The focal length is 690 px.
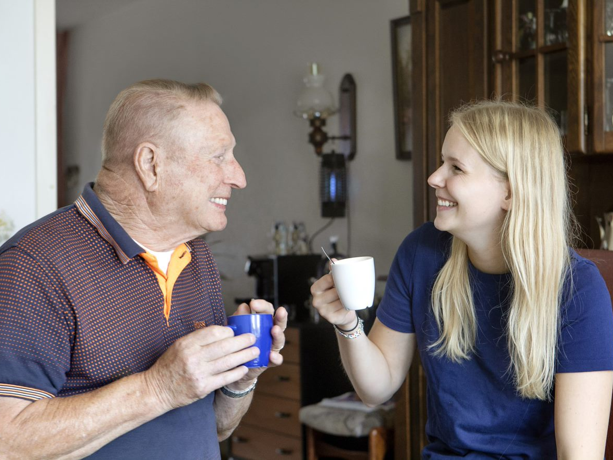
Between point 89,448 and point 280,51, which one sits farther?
point 280,51

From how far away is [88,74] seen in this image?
6256 mm

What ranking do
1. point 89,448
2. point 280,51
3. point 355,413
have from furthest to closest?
point 280,51, point 355,413, point 89,448

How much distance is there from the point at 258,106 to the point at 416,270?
311 cm

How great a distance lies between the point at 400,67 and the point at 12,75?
1.82 meters

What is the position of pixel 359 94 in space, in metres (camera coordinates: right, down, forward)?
(0.29, -0.74, 3.75)

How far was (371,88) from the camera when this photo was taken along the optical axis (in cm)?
368

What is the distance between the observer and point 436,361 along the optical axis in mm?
1448

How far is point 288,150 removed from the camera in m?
4.25

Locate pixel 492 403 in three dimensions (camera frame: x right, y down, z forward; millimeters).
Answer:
(372, 348, 1387)

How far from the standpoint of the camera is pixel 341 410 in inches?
118

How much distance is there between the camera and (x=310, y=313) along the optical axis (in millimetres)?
3563

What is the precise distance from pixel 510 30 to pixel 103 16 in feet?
14.9

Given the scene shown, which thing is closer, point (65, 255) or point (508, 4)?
point (65, 255)

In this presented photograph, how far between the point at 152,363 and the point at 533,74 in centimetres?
176

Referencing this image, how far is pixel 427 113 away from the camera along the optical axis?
268 cm

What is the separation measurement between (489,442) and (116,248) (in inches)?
31.8

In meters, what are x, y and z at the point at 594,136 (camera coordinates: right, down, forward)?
(0.92, -0.30, 2.22)

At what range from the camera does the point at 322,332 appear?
3.38m

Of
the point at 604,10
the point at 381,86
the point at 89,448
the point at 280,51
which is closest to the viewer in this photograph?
the point at 89,448

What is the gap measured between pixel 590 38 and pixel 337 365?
1959 millimetres

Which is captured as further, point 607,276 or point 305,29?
point 305,29

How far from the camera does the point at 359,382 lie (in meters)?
1.50
